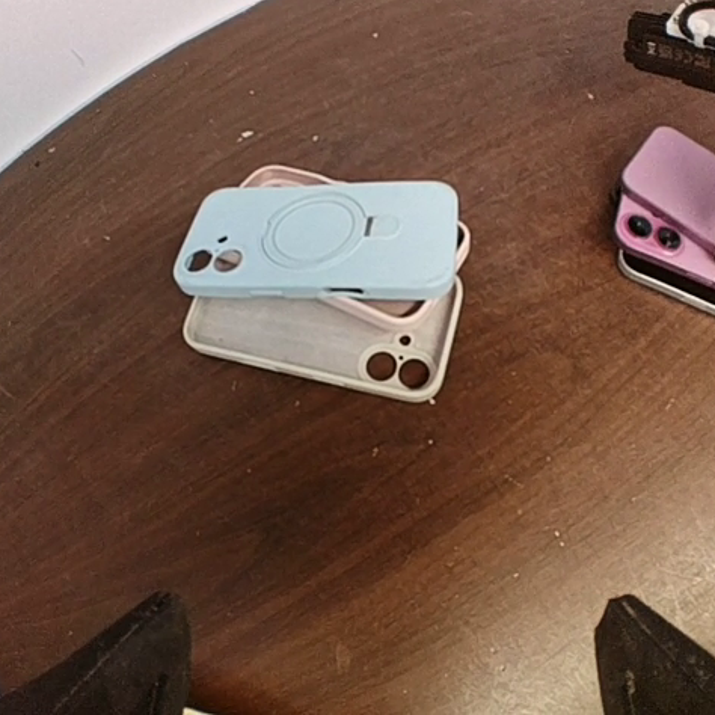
| the spare cases located at [323, 278] left/right from fingers | left: 3 cm |
| remaining fingertip advance to the spare cases located at [323, 278] | 18 cm |
